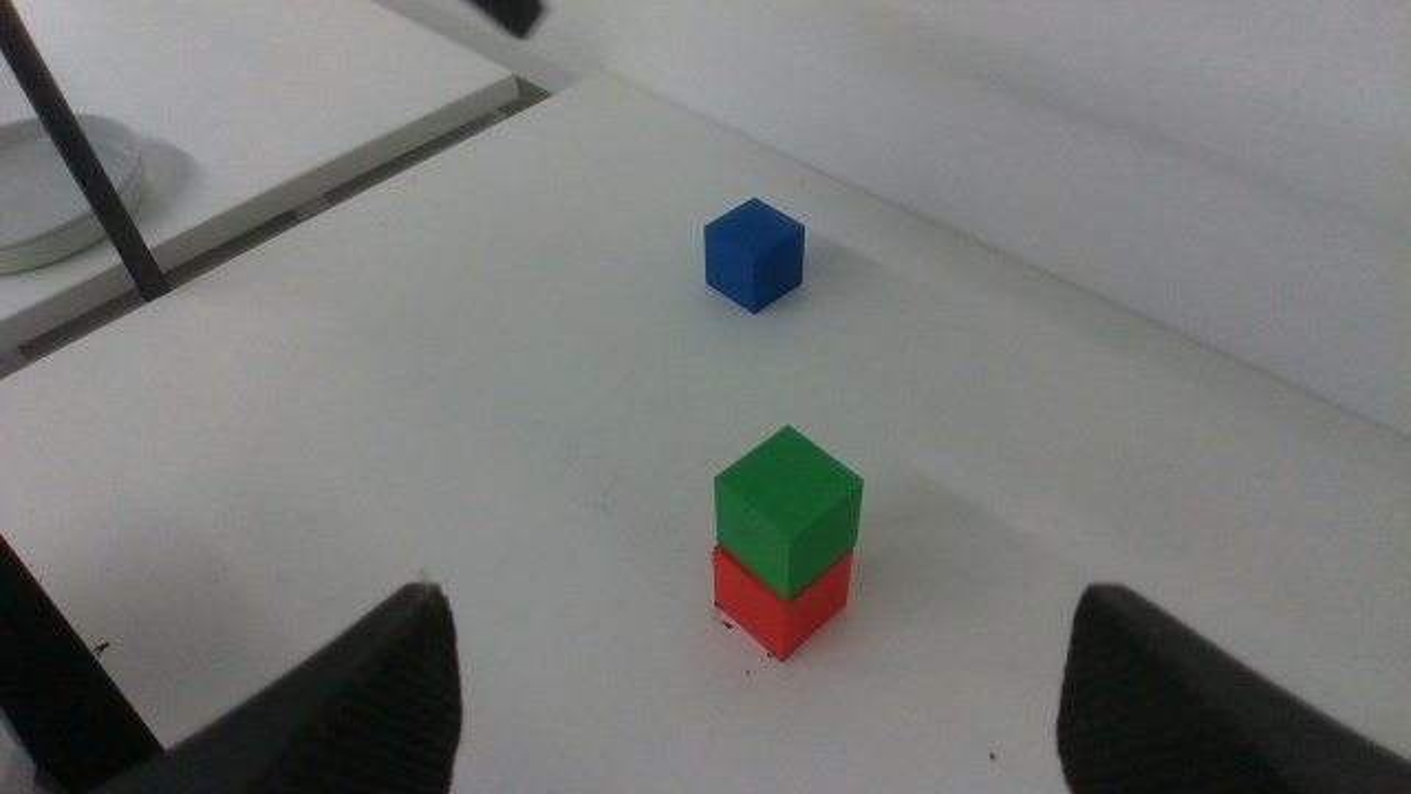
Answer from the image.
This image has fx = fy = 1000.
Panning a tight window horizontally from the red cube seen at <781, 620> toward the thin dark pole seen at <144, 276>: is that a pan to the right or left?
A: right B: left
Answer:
B
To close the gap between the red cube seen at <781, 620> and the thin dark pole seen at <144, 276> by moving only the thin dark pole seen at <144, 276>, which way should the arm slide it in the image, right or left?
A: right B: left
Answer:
A
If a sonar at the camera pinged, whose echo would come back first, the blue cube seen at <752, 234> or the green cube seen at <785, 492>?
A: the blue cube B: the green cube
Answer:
B
